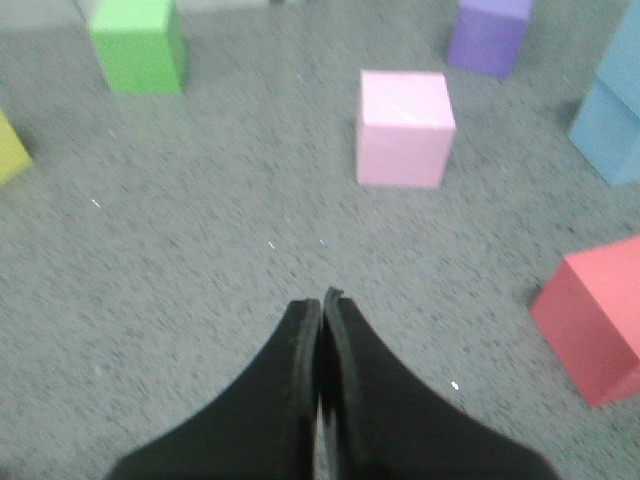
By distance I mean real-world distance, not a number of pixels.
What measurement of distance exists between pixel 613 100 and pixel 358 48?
9.47 inches

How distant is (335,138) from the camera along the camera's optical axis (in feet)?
1.35

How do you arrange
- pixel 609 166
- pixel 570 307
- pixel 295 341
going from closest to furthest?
1. pixel 295 341
2. pixel 570 307
3. pixel 609 166

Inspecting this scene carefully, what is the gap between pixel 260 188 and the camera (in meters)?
0.38

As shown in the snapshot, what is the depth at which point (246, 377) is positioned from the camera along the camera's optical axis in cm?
8.1

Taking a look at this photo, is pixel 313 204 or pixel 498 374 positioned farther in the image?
pixel 313 204

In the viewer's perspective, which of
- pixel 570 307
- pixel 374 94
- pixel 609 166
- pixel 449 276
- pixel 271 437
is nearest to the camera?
pixel 271 437

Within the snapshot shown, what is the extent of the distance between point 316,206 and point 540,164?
0.19 m

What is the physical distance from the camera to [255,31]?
52.0 centimetres

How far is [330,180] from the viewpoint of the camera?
0.38 m

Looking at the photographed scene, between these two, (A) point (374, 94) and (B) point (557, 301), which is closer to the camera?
(B) point (557, 301)

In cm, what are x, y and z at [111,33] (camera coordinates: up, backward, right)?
(14.9, -39.9, -16.9)

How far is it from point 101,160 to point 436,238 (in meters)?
0.27

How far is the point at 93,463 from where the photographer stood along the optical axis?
0.25 meters

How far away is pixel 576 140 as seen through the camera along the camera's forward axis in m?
0.41

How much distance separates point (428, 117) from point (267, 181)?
130mm

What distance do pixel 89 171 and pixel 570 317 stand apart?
1.142 feet

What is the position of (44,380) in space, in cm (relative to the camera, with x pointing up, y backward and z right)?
(-9.1, -27.8, -15.5)

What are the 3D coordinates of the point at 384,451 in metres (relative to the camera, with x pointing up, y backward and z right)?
(-0.028, -0.059, 0.008)

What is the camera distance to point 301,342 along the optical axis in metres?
0.10

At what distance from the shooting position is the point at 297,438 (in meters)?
0.07

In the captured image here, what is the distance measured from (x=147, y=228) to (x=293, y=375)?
0.957ft
